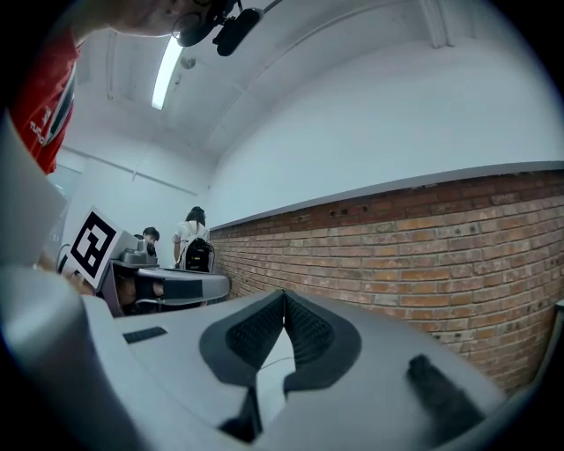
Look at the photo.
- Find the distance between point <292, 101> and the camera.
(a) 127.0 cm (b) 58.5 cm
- (a) 127.0 cm
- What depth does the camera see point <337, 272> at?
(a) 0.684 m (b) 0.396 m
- (a) 0.684 m
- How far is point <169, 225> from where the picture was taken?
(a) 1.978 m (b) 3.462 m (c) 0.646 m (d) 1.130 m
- (a) 1.978 m
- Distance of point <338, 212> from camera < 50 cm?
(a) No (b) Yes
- (a) No
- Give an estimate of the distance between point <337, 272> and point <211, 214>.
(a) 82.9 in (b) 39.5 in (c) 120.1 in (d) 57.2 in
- (a) 82.9 in
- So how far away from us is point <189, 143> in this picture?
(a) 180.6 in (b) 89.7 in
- (b) 89.7 in
